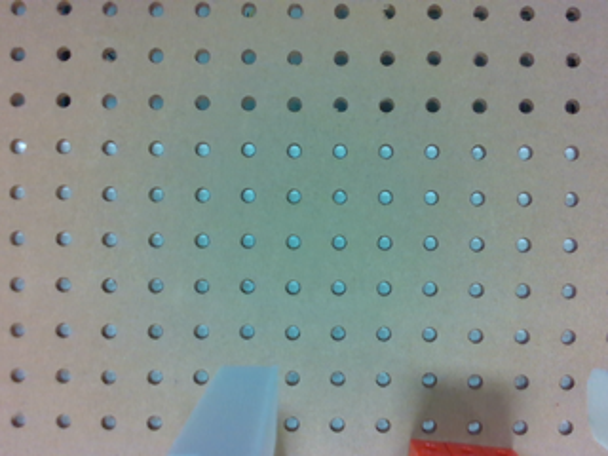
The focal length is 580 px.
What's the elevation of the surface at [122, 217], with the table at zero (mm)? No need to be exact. 0 mm.
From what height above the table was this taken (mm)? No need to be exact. 325 mm.
